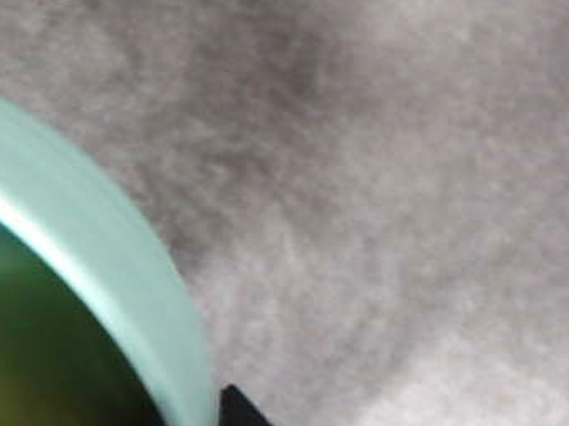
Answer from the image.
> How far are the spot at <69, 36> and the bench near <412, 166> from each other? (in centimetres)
6 centimetres.
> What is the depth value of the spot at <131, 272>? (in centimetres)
10 centimetres.
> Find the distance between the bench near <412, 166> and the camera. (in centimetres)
13 centimetres.
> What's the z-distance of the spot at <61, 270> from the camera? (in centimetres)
8 centimetres.
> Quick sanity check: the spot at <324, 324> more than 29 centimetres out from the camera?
Nope.
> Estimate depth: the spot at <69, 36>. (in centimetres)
13 centimetres.
